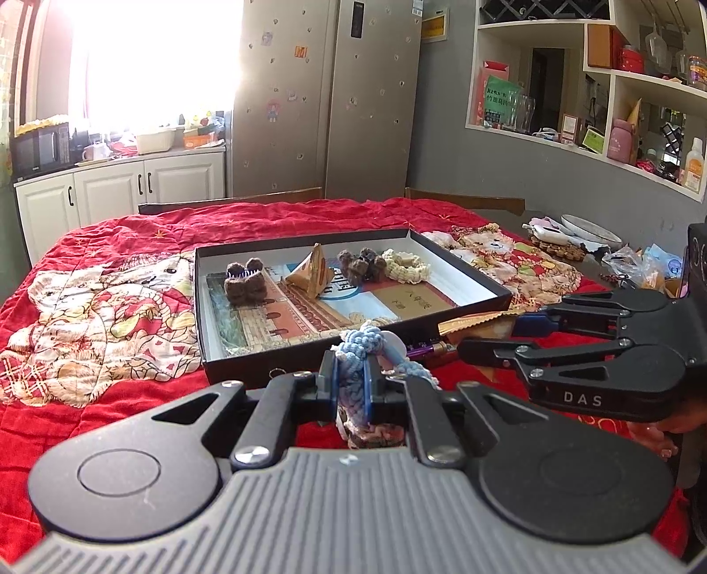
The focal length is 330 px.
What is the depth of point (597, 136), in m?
0.797
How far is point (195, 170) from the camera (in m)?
1.564
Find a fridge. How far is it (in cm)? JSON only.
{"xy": [325, 102], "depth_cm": 135.2}
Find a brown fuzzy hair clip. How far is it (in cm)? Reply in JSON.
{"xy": [244, 285], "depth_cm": 32.6}
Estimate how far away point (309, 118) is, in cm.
136.2
